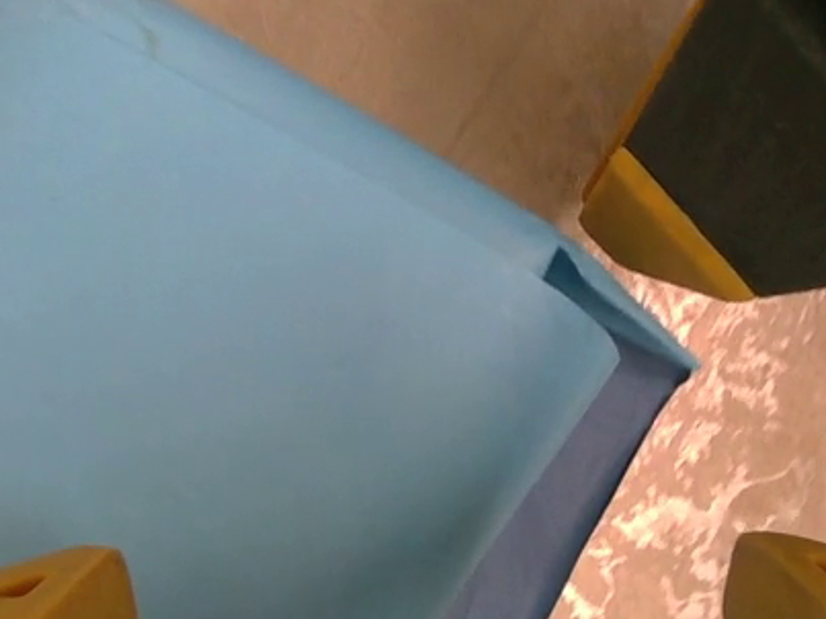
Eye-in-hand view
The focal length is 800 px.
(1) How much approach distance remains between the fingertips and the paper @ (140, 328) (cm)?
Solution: About 2.2cm.
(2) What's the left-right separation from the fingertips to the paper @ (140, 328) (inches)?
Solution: Left 1.5in.
